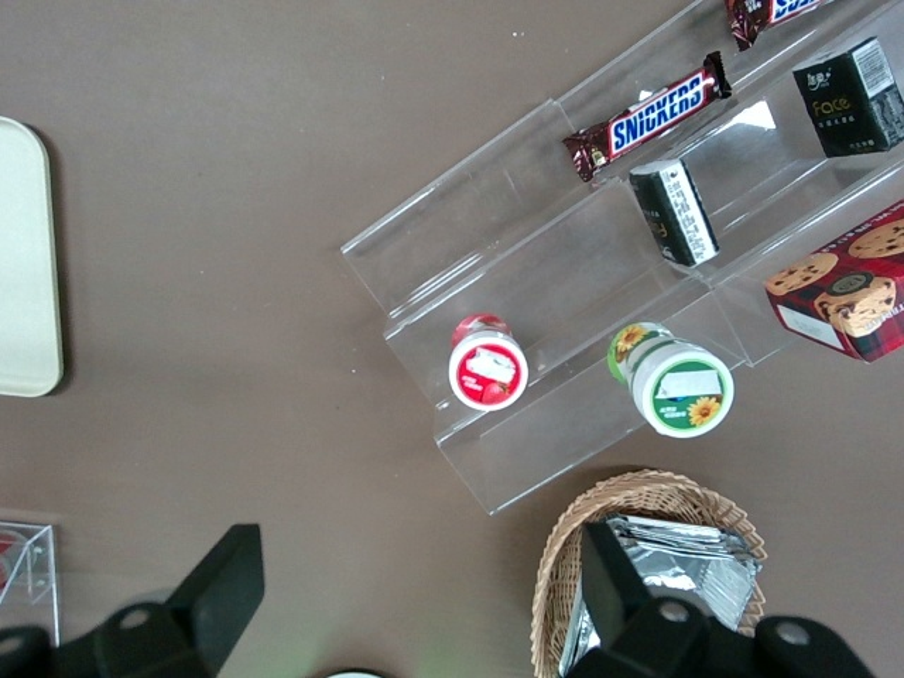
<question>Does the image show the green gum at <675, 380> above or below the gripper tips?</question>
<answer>above</answer>
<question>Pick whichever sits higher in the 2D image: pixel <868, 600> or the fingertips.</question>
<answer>the fingertips</answer>
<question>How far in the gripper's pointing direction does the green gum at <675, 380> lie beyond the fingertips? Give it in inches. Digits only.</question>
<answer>6.4</answer>
